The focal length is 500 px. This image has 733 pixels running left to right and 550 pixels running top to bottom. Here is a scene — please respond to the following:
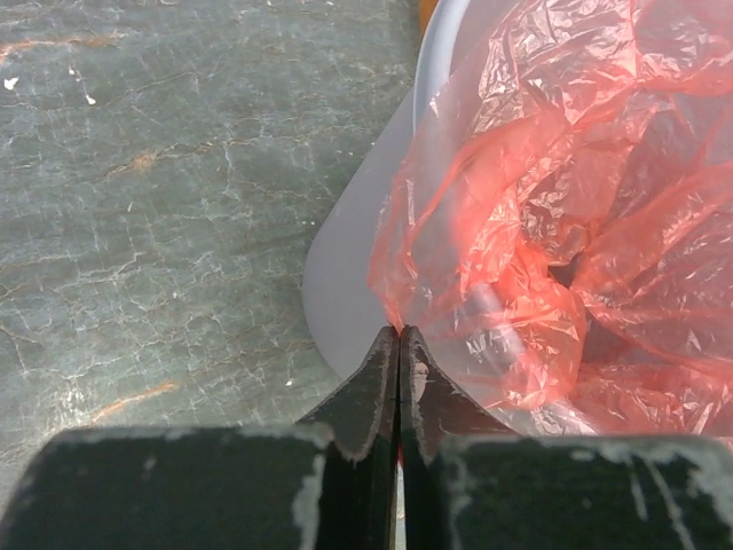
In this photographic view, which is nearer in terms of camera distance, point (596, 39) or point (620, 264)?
point (596, 39)

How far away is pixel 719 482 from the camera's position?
29mm

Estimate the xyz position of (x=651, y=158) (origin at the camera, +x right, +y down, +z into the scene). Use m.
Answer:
(0.130, -0.053, 0.215)

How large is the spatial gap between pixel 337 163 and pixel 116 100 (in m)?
0.17

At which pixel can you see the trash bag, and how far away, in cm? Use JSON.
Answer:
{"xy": [646, 229], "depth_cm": 21.9}

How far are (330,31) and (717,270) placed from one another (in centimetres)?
39.1

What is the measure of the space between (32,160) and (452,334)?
0.35 m

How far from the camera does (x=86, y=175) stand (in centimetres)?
36.8

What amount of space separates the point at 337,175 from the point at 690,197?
28.8 cm

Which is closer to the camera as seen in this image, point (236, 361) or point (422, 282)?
point (422, 282)

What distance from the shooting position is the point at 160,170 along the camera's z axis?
38.7 cm

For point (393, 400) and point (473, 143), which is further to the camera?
point (473, 143)

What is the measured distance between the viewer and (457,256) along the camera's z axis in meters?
0.15

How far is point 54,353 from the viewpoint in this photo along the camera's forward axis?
0.34 meters

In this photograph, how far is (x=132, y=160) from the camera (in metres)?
0.38

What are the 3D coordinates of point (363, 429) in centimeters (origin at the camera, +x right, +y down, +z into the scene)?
(0.0, 2.4, 7.7)

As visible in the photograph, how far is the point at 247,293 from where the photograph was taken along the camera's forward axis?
391 millimetres

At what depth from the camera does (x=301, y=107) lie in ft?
1.45
